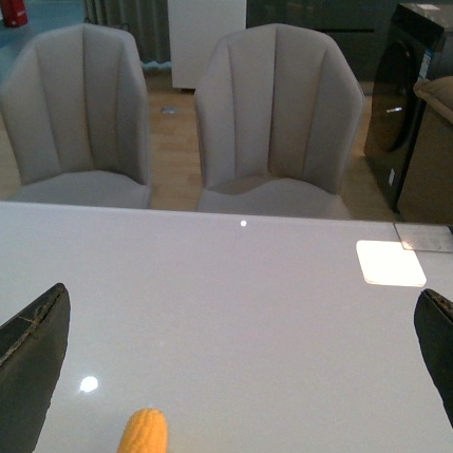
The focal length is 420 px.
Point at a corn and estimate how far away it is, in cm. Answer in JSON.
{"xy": [145, 435], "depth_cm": 36.9}
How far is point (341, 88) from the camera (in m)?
1.123
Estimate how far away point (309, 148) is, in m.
1.273
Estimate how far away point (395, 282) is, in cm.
62.3
